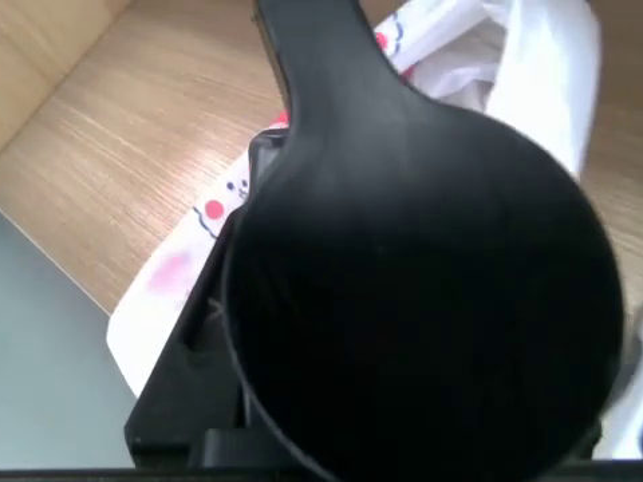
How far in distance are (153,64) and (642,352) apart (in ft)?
1.554

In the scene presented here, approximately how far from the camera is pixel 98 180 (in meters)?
0.400

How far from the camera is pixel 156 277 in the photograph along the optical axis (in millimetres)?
231

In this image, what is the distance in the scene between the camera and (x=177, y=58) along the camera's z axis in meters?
0.452

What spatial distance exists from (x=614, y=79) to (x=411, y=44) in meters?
0.155

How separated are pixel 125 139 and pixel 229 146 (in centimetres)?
11.8

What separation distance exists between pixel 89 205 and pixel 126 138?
0.077 meters

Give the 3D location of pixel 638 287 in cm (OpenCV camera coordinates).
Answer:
(18.2, 2.7, 26.6)

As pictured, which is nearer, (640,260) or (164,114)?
(640,260)

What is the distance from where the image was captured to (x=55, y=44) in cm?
45.5

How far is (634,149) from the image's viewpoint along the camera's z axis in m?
0.305

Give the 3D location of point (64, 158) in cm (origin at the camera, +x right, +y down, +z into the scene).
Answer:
(-26.1, -8.4, 42.5)

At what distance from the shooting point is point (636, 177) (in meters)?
0.296

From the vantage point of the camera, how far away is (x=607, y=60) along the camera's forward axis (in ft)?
1.118

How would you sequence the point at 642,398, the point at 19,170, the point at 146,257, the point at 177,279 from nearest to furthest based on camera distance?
the point at 642,398
the point at 177,279
the point at 146,257
the point at 19,170

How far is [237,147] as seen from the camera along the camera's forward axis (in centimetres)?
37.7

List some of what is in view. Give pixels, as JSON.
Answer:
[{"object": "bag", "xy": [532, 54]}]
